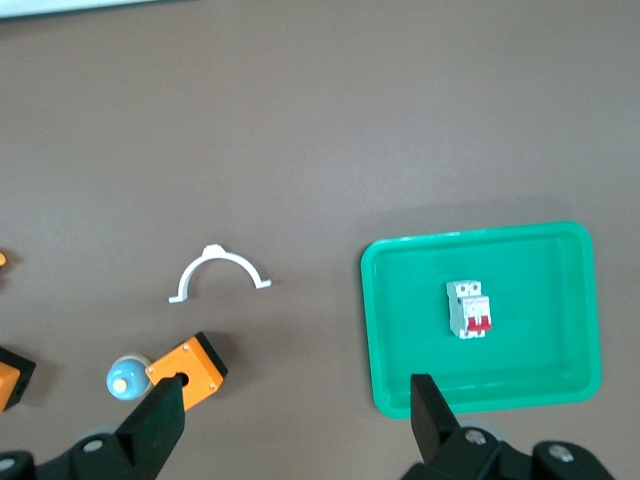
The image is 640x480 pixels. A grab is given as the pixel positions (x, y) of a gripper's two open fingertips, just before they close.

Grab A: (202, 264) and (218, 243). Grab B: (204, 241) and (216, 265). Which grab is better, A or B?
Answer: B

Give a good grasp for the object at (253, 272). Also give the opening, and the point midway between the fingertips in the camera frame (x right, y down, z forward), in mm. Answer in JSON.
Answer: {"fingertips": [[213, 238], [217, 264]], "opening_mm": 39, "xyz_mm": [-158, 15, 574]}

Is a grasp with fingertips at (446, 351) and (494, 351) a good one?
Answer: No

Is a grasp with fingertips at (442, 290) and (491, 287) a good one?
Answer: Yes

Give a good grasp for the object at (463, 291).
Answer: [[445, 332], [490, 286]]

